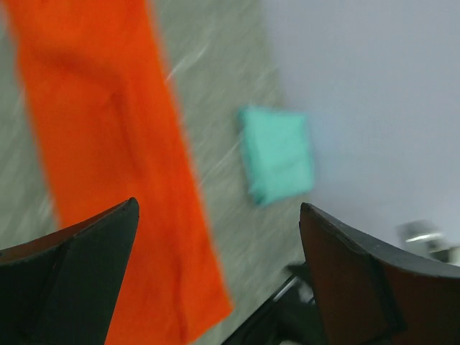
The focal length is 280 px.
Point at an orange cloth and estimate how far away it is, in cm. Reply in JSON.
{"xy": [104, 114], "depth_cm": 37.9}
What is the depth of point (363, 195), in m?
0.68
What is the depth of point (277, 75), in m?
0.76
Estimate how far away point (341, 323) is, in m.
0.09
